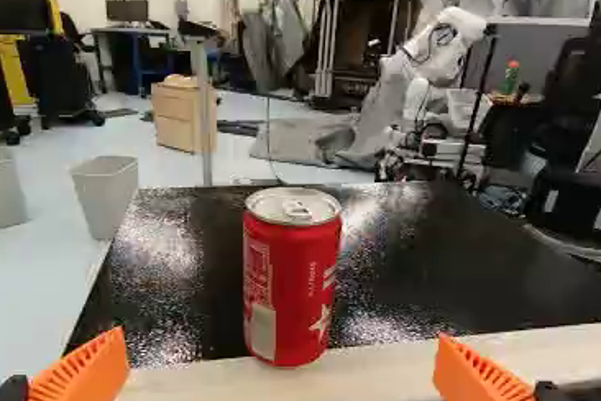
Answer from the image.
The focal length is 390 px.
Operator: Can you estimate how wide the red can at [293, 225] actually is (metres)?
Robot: about 0.051 m
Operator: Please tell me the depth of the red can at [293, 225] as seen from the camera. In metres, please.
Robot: about 0.204 m
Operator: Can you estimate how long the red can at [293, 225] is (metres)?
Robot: about 0.111 m
